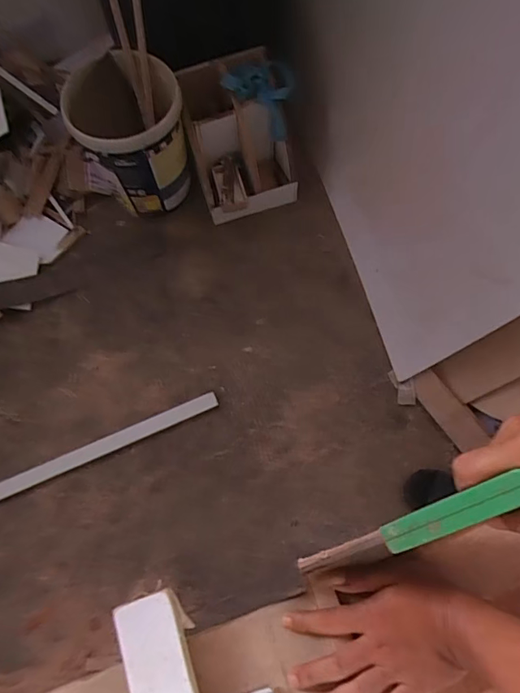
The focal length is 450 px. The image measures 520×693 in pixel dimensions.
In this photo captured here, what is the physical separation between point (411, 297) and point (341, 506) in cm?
56.8

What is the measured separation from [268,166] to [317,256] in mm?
308

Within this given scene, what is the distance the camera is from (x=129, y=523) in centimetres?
115.8

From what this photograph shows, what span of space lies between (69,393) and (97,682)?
0.92 meters

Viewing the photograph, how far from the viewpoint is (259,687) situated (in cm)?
43.0

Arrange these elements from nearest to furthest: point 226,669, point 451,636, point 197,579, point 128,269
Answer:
point 451,636, point 226,669, point 197,579, point 128,269

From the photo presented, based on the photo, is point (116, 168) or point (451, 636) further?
point (116, 168)

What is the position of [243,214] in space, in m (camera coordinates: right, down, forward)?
(-0.053, -0.419, 1.431)

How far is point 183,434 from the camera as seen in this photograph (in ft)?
4.02

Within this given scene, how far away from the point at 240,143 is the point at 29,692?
148.9 centimetres

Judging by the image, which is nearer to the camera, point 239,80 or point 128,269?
point 239,80

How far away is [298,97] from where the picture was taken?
48.89 inches

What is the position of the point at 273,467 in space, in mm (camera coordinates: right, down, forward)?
(37, 325, 1213)

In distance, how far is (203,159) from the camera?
51.48 inches

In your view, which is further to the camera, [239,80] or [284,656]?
[239,80]

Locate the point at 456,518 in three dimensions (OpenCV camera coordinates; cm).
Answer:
(14.1, 12.3, 32.2)

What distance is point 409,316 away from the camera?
1185mm

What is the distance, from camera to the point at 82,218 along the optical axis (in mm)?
1412

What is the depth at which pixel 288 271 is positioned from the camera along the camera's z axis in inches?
54.75

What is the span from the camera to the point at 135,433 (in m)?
1.22

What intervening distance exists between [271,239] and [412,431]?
721 millimetres

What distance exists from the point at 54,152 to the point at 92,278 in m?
0.45

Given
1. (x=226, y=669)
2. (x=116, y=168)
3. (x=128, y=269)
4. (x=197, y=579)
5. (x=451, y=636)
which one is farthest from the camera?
(x=128, y=269)
